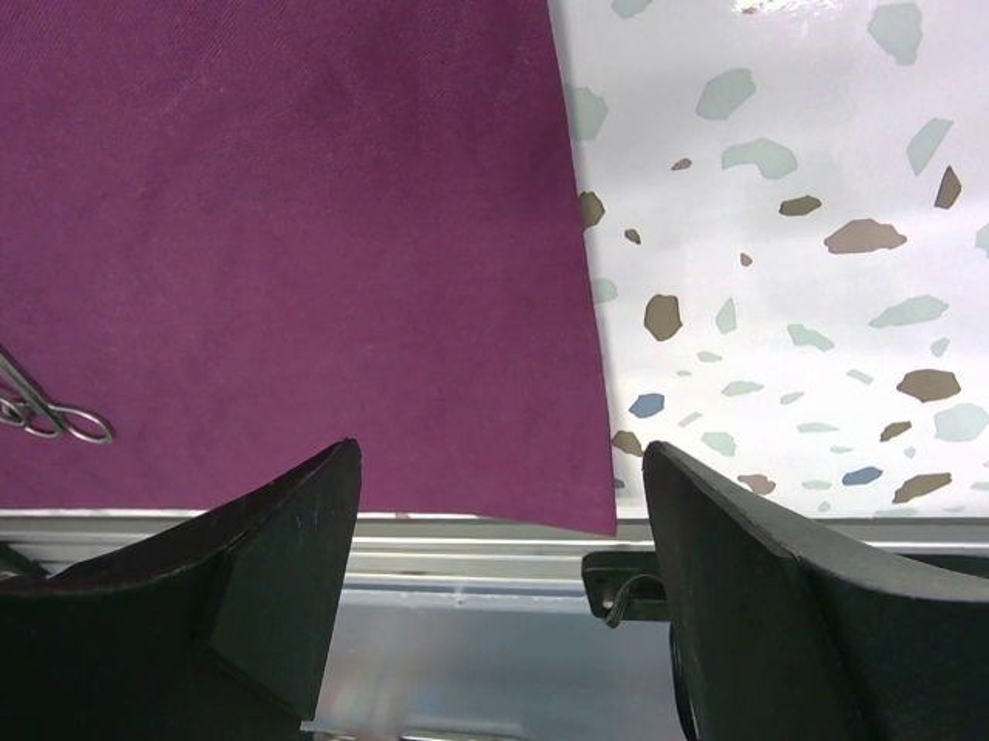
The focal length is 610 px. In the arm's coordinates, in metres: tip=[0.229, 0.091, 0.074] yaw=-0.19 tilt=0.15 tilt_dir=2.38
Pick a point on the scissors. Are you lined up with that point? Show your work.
Scissors: pixel (22, 412)
Going straight down, the gripper lands at: (529, 288)
Error right in the picture ≈ -0.239 m
Error up in the picture ≈ -0.096 m
Picture right, in the arm's axes = (cos(yaw), sin(yaw)) = (cos(-0.19), sin(-0.19)) = (0.982, -0.189)
Picture up, in the arm's axes = (-sin(yaw), cos(yaw)) = (0.189, 0.982)
Move = error right * picture right + error up * picture up = -0.239 * (0.982, -0.189) + (-0.096) * (0.189, 0.982) = (-0.253, -0.049) m
Goal = tip + move = (0.229, 0.091) + (-0.253, -0.049) = (-0.024, 0.042) m
Distance to move = sqrt((-0.253)^2 + (-0.049)^2) = 0.258 m
Lined up (within 0.02 m)? 0.258 >= 0.02, so no
